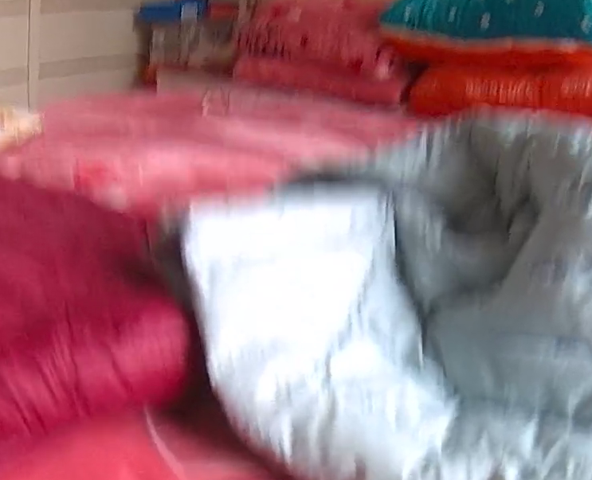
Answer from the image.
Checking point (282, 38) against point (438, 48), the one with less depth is point (438, 48).
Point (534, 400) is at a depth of 0.30m.
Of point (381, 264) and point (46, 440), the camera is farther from point (381, 264).
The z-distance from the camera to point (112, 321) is 0.31m.
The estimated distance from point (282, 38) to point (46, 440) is 1.72m.
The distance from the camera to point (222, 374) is 0.30m.
